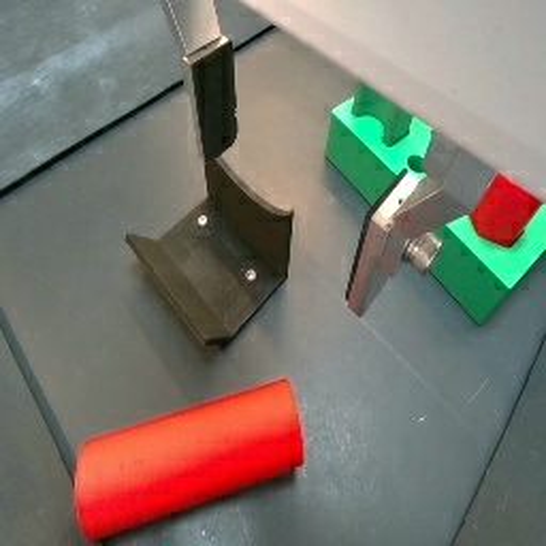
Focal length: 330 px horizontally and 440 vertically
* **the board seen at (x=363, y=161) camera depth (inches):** 14.7
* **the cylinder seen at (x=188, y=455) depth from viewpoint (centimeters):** 22.2
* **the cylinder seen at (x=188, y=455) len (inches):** 6.0
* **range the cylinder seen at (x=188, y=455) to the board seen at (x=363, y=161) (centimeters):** 28.9
